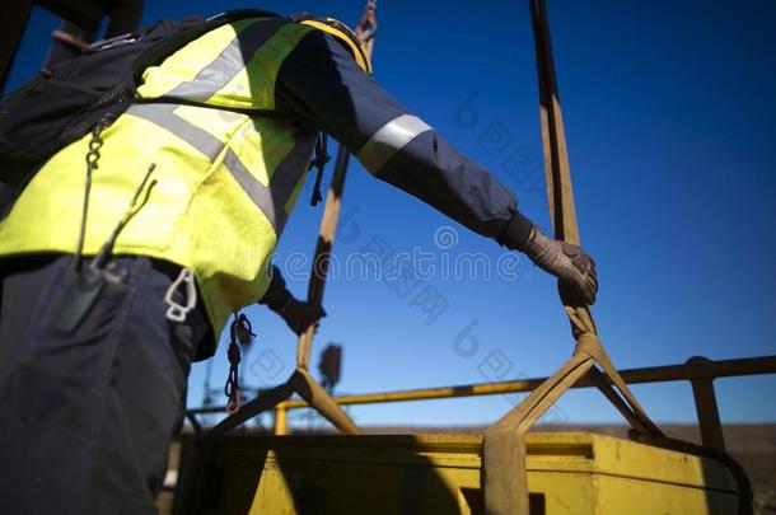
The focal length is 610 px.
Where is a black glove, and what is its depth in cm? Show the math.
Position in the image: (565, 267)
Opposite edges: (531, 233), (594, 298)
Size in the image = √((594 - 531)² + (298 - 233)²) = 91 px
Actual size ≈ 20.4 cm
Depth = focal length × actual size / size in the image = 610 × 20.4 / 91 = 136.7 cm
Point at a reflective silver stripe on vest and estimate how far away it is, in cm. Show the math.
Position in the image: (234, 164)
Opposite edges: (132, 106), (293, 191)
Size in the image = √((293 - 132)² + (191 - 106)²) = 182 px
Actual size ≈ 31.6 cm
Depth = focal length × actual size / size in the image = 610 × 31.6 / 182 = 105.9 cm
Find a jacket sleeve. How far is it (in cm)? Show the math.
Position in the image: (394, 140)
Opposite edges: (288, 59), (524, 239)
Size in the image = √((524 - 288)² + (239 - 59)²) = 297 px
Actual size ≈ 53.4 cm
Depth = focal length × actual size / size in the image = 610 × 53.4 / 297 = 109.7 cm
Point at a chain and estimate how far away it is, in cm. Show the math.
Position in the image: (88, 181)
Opposite edges: (75, 268), (103, 116)
Size in the image = √((103 - 75)² + (268 - 116)²) = 155 px
Actual size ≈ 23.8 cm
Depth = focal length × actual size / size in the image = 610 × 23.8 / 155 = 93.7 cm
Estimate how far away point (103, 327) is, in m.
0.822
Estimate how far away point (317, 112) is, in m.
1.076
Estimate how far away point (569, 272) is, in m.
1.348
